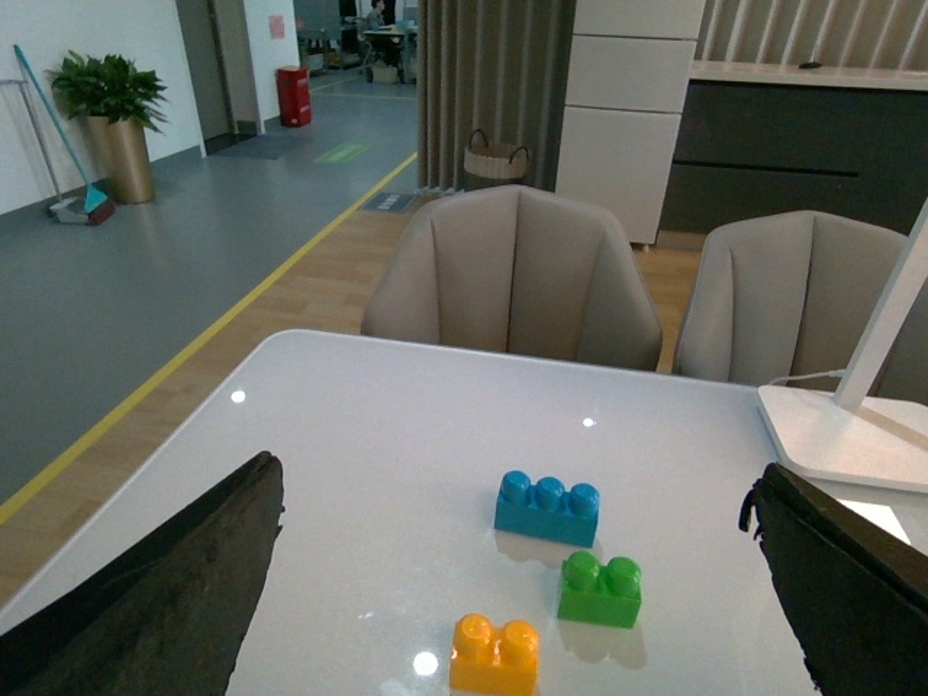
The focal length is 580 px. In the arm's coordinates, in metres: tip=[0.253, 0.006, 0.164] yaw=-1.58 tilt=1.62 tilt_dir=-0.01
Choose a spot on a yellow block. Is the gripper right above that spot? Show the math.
Yellow block: pixel (495, 653)
Spot straight below the gripper: below the image
Error right in the image ≈ 0.022 m
Error up in the image ≈ 0.180 m
Image right, in the arm's axes = (cos(yaw), sin(yaw)) = (cos(-1.58), sin(-1.58)) = (-0.009, -1.000)
Image up, in the arm's axes = (-sin(yaw), cos(yaw)) = (1.000, -0.009)
Move = error right · image right + error up · image up = 0.022 · (-0.009, -1.000) + 0.180 · (1.000, -0.009) = (0.180, -0.024) m
Target = tip + move = (0.253, 0.006) + (0.180, -0.024) = (0.433, -0.018) m
Length of the move = √(0.180² + (-0.024)²) = 0.182 m
Lined up (within 0.02 m)? 0.182 ≥ 0.02, so no
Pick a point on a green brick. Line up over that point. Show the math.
Green brick: pixel (601, 592)
Spot straight below the gripper: below the image
Error right in the image ≈ 0.108 m
Error up in the image ≈ 0.236 m
Image right, in the arm's axes = (cos(yaw), sin(yaw)) = (cos(-1.58), sin(-1.58)) = (-0.009, -1.000)
Image up, in the arm's axes = (-sin(yaw), cos(yaw)) = (1.000, -0.009)
Move = error right · image right + error up · image up = 0.108 · (-0.009, -1.000) + 0.236 · (1.000, -0.009) = (0.235, -0.110) m
Target = tip + move = (0.253, 0.006) + (0.235, -0.110) = (0.488, -0.104) m
Length of the move = √(0.235² + (-0.110)²) = 0.259 m
Lined up before the move (within 0.02 m)? 0.259 ≥ 0.02, so no
